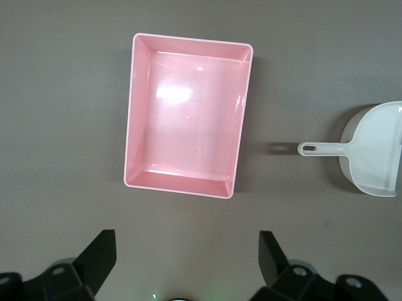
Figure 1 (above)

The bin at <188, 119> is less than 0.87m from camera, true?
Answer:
yes
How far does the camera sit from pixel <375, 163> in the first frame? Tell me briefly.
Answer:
Estimated at 0.605m.
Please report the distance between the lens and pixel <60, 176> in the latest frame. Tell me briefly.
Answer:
0.636m, roughly.
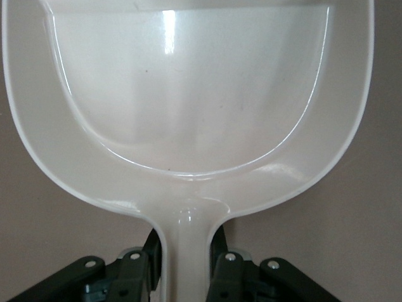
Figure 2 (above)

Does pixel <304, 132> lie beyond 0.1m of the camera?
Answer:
yes
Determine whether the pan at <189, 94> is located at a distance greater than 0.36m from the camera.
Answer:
no
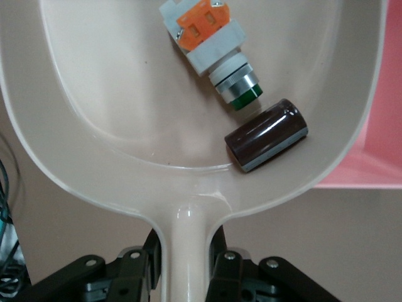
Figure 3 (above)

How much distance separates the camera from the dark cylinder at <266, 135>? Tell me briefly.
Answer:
Close to 0.170m.
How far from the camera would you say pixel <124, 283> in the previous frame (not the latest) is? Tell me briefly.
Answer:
Estimated at 0.091m.
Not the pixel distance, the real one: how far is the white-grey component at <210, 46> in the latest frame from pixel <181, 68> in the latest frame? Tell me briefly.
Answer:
Looks like 0.033m.
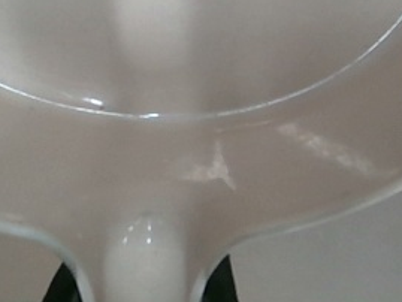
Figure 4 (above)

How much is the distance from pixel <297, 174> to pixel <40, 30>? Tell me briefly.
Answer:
About 0.100m.
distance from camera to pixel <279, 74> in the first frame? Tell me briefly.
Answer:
0.581m from the camera.
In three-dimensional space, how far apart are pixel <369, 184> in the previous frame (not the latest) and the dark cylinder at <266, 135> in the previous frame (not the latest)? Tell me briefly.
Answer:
Roughly 0.172m.
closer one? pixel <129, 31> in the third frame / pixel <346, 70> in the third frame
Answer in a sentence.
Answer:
Pixel <346, 70> in the third frame is nearer.
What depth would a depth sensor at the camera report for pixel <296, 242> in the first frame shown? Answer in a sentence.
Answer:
It's roughly 0.645m from the lens.
